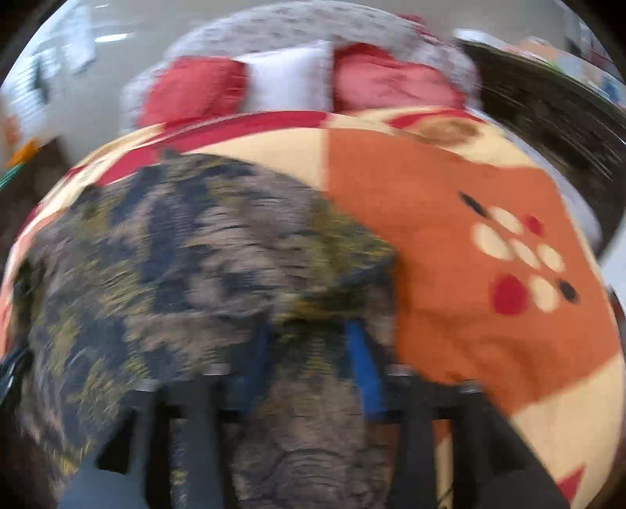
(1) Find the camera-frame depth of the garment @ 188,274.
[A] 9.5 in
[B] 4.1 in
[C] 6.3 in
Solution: B
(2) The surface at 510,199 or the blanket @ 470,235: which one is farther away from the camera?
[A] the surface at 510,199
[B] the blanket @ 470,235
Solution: A
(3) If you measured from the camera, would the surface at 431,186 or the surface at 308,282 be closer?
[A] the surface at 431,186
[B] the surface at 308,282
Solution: B
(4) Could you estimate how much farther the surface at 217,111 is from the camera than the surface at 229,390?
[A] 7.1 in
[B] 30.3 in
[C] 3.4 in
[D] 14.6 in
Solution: D
